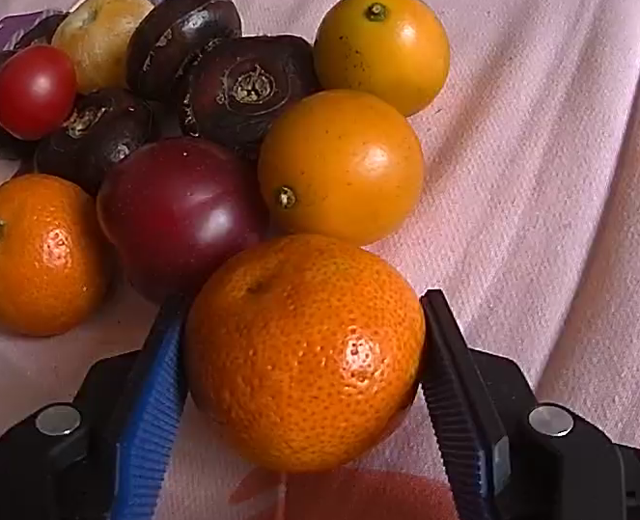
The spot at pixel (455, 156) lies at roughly 5.9 inches from the camera.
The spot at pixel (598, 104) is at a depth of 5.6 inches.
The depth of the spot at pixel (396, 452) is 4.7 inches.
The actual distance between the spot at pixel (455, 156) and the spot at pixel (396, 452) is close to 3.0 inches.
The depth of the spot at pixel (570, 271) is 4.9 inches.
